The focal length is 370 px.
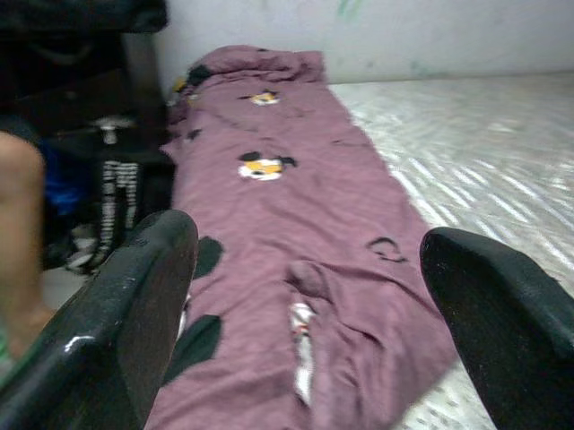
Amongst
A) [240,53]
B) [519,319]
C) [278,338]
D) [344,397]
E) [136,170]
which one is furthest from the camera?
[240,53]

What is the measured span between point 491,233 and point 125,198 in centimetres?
91.8

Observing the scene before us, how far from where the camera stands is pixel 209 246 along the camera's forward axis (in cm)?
54.8

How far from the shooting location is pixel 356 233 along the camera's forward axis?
1.831 feet

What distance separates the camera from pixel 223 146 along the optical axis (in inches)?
33.79

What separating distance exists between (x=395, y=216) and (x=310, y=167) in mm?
239

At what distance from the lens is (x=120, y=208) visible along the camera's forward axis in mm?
1042

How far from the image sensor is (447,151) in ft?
2.860

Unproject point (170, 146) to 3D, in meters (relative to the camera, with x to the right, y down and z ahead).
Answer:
(-0.382, -0.217, 1.178)

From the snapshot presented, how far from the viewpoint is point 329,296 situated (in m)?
0.407

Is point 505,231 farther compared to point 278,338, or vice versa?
point 505,231

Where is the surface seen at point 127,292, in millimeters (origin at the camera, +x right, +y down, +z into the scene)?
(-27, 14, 62)

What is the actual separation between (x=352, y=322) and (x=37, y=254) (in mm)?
790

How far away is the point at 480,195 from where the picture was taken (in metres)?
0.706

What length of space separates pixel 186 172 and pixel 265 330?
0.482m

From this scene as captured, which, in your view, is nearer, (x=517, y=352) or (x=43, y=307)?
(x=517, y=352)

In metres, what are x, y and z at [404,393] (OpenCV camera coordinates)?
(0.106, 0.164, 0.328)

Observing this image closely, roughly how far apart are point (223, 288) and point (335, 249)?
16.9cm

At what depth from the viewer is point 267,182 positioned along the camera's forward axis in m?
0.719

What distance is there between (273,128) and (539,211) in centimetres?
61.4

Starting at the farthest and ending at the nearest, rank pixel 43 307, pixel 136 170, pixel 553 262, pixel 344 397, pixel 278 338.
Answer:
pixel 136 170 → pixel 43 307 → pixel 553 262 → pixel 278 338 → pixel 344 397

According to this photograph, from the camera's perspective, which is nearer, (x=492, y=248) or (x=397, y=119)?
(x=492, y=248)

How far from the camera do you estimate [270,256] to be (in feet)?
1.680
